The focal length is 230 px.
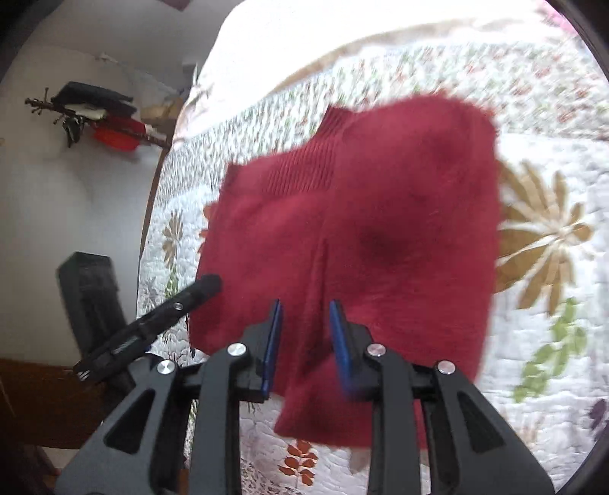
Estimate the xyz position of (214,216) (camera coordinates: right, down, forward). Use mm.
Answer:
(-138, -52, 337)

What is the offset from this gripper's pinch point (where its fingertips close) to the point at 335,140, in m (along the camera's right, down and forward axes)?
(0.033, -0.160, 0.113)

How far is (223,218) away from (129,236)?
197.8cm

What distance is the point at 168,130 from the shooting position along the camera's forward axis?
1.71 m

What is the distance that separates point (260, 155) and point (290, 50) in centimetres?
28.5

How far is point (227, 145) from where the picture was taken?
40.0cm

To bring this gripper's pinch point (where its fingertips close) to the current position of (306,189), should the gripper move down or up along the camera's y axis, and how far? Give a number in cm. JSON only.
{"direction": "up", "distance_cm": 10.5}

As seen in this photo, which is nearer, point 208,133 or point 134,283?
point 208,133

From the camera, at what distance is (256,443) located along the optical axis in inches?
9.75

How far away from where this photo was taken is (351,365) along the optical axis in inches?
2.93

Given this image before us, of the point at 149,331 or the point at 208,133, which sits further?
the point at 208,133

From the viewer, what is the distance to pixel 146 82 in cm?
146.4

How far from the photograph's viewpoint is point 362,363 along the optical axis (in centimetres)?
7.6

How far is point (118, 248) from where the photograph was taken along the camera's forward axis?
157.8cm

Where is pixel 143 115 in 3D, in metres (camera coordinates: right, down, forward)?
(-1.522, -1.265, 1.537)

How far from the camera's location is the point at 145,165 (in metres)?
1.71

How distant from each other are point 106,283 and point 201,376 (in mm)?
208

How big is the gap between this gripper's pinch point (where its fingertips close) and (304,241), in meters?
0.11

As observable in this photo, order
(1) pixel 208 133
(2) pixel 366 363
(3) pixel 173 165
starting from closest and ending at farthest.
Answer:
(2) pixel 366 363 → (1) pixel 208 133 → (3) pixel 173 165

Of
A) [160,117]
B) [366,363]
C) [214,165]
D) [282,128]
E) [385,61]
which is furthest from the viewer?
[160,117]

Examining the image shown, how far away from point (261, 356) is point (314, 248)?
15.2 centimetres

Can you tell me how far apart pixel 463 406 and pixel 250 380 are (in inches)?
2.88

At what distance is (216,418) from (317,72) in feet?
1.37

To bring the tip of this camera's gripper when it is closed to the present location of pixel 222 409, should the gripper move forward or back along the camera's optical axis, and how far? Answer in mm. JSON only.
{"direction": "back", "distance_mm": 78}

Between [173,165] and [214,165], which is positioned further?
[173,165]

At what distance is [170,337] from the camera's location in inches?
16.06

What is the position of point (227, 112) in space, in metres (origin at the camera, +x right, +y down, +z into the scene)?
(-0.176, -0.313, 0.445)
